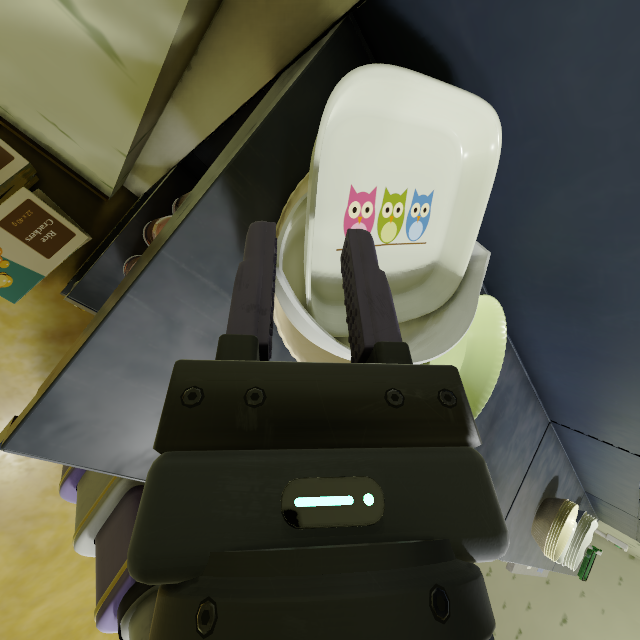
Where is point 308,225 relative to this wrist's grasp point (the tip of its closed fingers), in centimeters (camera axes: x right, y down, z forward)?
(-0.2, -1.4, 2.4)

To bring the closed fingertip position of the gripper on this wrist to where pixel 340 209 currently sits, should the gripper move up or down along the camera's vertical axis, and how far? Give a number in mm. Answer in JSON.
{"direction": "up", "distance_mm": 30}

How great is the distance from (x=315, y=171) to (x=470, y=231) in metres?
0.151

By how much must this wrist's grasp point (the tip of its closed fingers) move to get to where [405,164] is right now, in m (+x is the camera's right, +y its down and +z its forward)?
(0.057, -0.063, 0.061)

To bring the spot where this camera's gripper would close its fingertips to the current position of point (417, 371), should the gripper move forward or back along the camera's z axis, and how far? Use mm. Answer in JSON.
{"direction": "back", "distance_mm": 51}

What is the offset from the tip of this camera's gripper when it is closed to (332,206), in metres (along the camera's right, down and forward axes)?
(0.011, -0.031, 0.044)

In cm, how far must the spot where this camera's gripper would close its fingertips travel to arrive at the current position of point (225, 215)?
9.4

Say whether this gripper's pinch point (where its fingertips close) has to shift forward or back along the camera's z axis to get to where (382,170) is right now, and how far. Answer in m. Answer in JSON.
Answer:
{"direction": "forward", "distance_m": 0.053}

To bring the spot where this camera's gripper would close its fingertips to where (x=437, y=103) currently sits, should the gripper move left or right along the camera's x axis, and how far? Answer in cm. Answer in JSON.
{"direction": "right", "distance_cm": 6.9}

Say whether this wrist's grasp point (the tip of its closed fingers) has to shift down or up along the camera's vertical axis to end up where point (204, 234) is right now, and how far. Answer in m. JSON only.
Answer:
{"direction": "up", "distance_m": 0.020}

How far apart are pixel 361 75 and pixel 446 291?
165 mm

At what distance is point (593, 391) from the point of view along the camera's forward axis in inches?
19.36

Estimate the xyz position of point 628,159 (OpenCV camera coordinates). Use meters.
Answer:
(0.201, -0.104, 0.198)

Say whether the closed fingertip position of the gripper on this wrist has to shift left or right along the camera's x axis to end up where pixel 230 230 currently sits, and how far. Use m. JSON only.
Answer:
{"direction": "left", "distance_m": 0.054}

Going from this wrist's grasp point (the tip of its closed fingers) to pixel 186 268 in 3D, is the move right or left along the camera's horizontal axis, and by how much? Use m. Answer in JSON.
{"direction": "left", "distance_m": 0.078}

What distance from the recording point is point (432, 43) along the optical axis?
204 millimetres

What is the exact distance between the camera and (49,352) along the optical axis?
109.4 cm

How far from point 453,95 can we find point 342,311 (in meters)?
0.133

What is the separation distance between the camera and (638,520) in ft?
3.843

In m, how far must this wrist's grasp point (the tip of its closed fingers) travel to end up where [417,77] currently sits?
0.097
